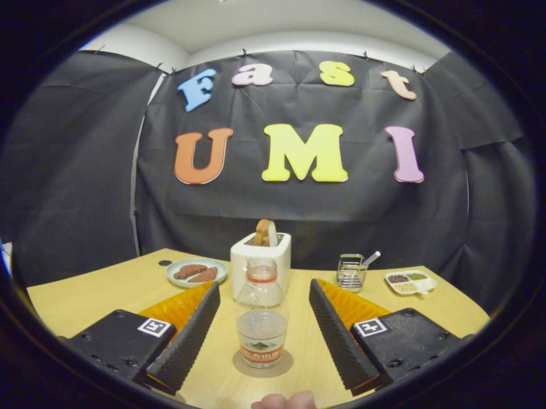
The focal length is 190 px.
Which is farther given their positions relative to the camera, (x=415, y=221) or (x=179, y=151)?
(x=179, y=151)

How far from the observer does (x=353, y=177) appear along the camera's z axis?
2.165 ft

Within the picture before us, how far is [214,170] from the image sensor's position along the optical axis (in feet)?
2.635

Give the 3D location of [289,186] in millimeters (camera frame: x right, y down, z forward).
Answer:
(65, -82, 715)

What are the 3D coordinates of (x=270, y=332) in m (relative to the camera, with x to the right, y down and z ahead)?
(-0.001, 0.139, 0.137)

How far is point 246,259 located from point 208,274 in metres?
0.203

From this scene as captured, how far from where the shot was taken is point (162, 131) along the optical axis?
35.31 inches

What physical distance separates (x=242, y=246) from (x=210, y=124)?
76.6 centimetres

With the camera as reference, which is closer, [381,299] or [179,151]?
[381,299]

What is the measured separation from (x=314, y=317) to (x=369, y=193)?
53.3 cm

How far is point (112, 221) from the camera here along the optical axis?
751 mm

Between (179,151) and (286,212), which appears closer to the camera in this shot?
(286,212)

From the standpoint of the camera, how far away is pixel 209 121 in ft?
2.759

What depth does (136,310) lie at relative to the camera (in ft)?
0.886

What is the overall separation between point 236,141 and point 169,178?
0.430 meters

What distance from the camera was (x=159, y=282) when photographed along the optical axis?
1.360ft

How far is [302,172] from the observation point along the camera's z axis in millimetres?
708
